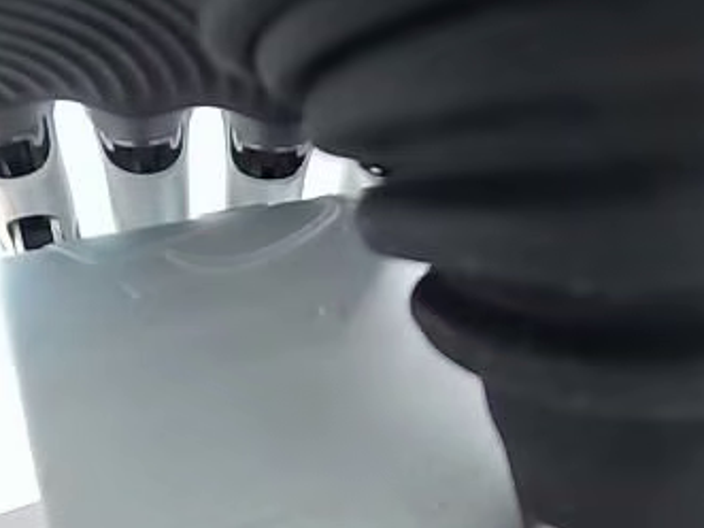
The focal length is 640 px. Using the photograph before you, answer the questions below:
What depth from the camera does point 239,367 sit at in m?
0.083

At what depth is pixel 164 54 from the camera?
8.1 centimetres

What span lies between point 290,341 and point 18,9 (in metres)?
0.050

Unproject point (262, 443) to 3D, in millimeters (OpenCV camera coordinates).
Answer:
(-11, 23, 79)

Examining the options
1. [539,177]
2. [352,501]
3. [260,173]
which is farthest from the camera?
[260,173]

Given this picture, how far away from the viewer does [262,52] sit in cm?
6.4

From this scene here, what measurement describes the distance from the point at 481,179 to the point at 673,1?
0.68 inches

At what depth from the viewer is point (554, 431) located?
0.202ft

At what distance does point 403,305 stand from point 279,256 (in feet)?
0.062

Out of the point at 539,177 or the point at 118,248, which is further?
the point at 118,248

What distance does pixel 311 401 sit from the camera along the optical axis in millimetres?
83

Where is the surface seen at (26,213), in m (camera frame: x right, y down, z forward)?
(-0.069, -0.011, 0.133)

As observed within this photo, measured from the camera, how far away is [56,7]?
72 millimetres

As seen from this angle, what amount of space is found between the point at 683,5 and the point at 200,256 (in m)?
0.064

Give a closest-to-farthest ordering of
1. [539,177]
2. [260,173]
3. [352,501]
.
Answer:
[539,177] → [352,501] → [260,173]

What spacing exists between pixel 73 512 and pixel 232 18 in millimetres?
58

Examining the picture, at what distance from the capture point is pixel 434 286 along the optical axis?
0.068 metres

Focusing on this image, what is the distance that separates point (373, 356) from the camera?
87mm

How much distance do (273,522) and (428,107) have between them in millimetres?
51

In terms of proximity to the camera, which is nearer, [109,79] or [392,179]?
[392,179]

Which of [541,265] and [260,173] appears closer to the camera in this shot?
[541,265]

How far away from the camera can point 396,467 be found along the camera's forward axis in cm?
8.1

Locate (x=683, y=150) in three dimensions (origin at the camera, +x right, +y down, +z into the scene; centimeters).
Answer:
(2.3, -0.7, 4.8)
